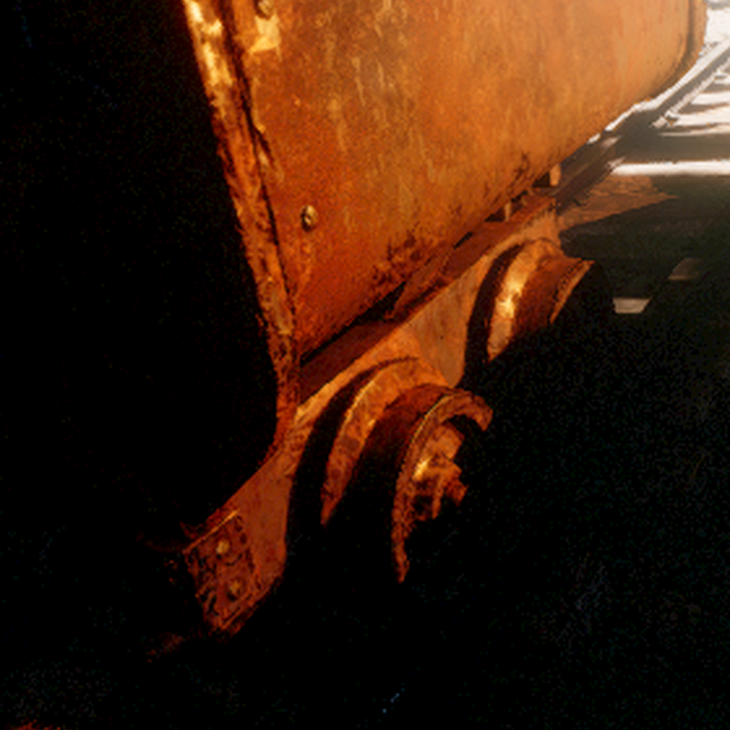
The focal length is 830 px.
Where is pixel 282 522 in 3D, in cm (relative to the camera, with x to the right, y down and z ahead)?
(-13, 24, 130)

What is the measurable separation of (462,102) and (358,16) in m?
0.24

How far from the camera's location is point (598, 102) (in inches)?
58.0

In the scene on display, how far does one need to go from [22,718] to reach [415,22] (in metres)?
1.34

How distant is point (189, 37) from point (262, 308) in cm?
27

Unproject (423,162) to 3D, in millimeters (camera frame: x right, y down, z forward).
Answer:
(68, -251, 1026)

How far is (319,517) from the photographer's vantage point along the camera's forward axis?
1.29 meters

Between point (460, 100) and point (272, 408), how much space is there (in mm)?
490

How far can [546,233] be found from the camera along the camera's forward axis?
196 cm

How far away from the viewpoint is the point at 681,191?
3467mm

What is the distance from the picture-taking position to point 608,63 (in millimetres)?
1470

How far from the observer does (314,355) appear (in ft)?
4.75

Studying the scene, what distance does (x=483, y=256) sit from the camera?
5.66 ft

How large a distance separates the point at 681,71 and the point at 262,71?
1.38 metres

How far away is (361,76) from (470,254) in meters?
0.88

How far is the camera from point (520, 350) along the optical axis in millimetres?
1689

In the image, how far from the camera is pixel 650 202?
3.30 metres

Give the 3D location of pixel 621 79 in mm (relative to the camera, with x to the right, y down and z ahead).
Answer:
(455, -520, 1543)
